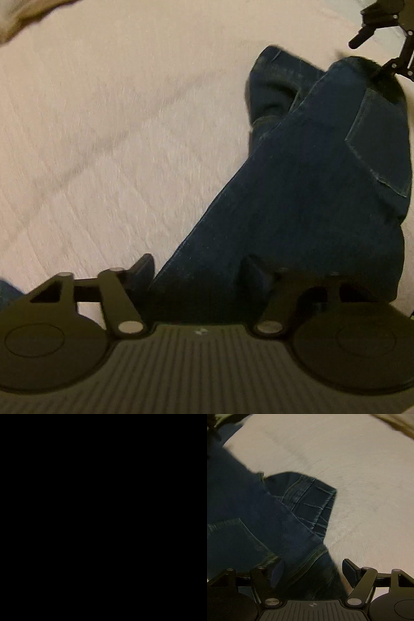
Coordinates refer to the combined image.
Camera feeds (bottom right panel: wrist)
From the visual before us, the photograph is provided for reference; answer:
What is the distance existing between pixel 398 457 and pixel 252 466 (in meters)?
0.327

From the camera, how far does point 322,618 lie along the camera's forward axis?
45mm

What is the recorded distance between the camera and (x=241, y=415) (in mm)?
412

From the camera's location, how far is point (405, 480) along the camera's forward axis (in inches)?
8.82

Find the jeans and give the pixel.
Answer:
[238, 510]

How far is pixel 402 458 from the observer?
24.5 cm

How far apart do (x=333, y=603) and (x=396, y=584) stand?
0.129ft

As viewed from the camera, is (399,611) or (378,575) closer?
(399,611)

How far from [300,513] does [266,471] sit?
0.417 feet

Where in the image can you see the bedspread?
[369,491]

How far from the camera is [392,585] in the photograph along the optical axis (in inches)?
2.45

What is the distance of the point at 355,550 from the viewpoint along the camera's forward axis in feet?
0.642

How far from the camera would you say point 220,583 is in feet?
0.220

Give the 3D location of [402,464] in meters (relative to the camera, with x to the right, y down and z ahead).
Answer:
(0.197, -0.118, 0.239)

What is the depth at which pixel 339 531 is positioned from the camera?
0.686ft

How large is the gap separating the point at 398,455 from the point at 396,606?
0.315 metres

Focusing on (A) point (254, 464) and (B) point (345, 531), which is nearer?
(B) point (345, 531)

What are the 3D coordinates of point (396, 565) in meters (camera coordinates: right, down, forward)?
(0.132, 0.071, 0.176)
